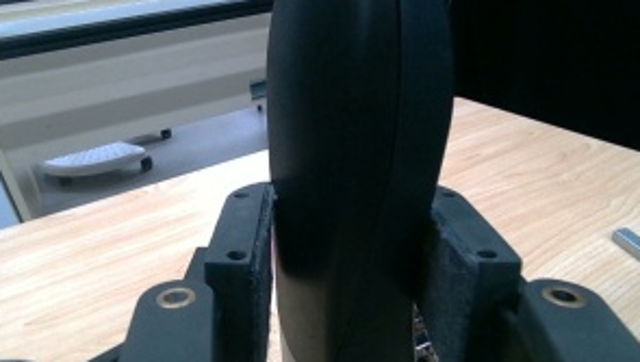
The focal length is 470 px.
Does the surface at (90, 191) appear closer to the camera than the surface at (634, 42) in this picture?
No
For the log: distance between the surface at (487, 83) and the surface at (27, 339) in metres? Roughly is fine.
They're about 1.6 m apart.
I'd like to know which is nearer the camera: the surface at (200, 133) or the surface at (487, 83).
The surface at (487, 83), by the look of it.
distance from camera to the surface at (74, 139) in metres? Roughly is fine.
The camera is 1.4 m from the surface at (74, 139).
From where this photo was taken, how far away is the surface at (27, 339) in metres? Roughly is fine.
That's 0.3 m.
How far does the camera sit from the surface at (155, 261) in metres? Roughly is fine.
Roughly 0.4 m.
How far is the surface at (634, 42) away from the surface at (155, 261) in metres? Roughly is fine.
Straight line: 1.3 m.
